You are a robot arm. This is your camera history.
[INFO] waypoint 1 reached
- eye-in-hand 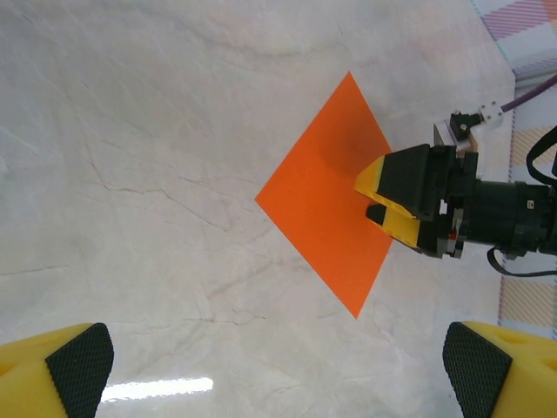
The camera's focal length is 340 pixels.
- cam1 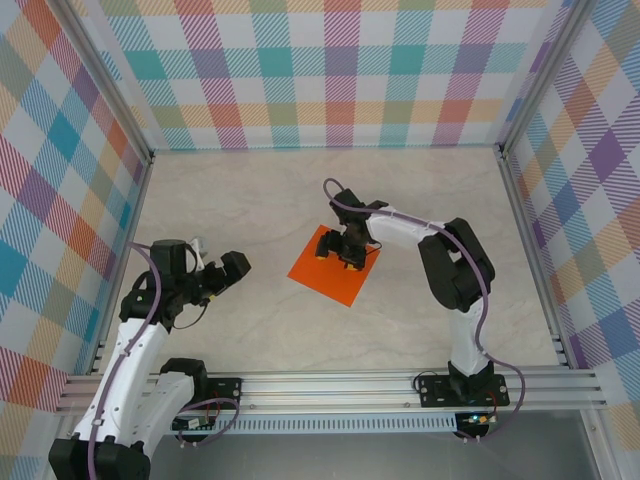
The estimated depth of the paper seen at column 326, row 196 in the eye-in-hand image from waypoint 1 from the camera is 33.9 cm.
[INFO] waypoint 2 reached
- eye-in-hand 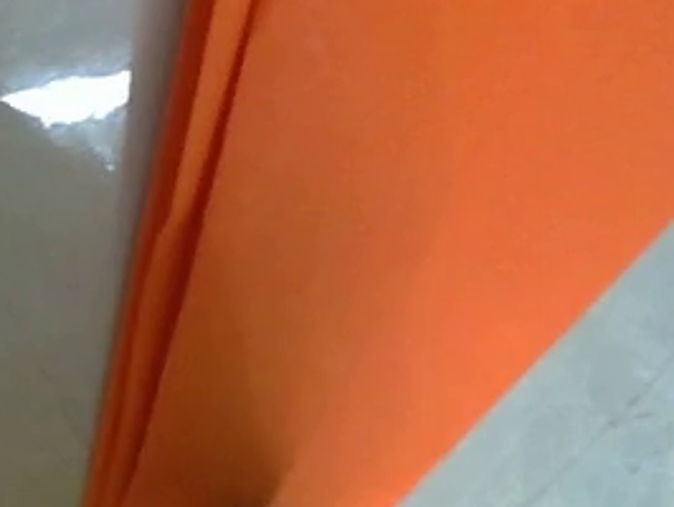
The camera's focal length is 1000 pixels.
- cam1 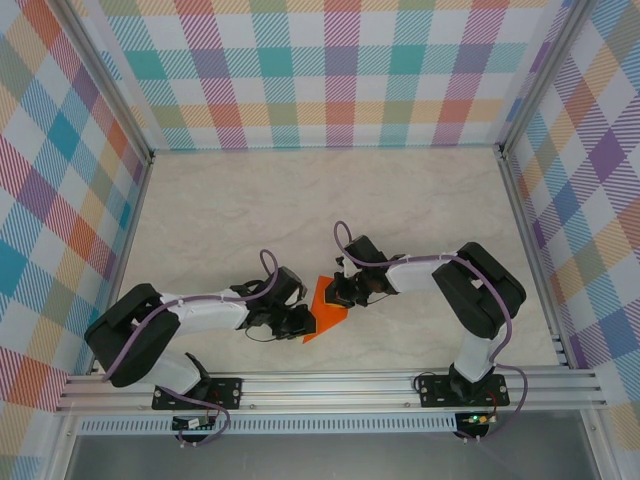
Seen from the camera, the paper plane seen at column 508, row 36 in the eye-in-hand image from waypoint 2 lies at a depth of 8.7 cm.
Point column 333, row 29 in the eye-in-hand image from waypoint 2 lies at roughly 7.3 cm from the camera.
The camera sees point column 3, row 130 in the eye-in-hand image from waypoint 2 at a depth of 6.0 cm.
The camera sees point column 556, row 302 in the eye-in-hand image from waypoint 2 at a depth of 11.3 cm.
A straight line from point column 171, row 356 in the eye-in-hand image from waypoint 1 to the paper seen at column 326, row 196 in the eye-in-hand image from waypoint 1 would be 19.8 cm long.
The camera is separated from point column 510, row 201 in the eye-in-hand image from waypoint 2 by 9.8 cm.
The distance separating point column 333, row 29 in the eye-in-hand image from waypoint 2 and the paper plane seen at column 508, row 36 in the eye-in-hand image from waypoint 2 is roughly 2.0 cm.
